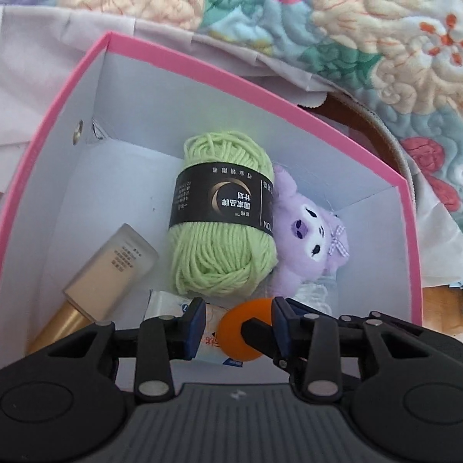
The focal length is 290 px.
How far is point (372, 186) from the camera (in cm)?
26.7
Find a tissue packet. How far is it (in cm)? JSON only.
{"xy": [168, 305], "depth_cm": 19.6}
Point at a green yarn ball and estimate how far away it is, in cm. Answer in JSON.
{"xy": [222, 239], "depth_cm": 18.0}
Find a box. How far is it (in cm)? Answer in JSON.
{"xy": [41, 185], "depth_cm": 12.2}
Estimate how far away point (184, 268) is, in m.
0.179
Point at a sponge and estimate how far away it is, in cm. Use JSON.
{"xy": [230, 339], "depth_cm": 19.1}
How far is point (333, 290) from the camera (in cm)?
29.4
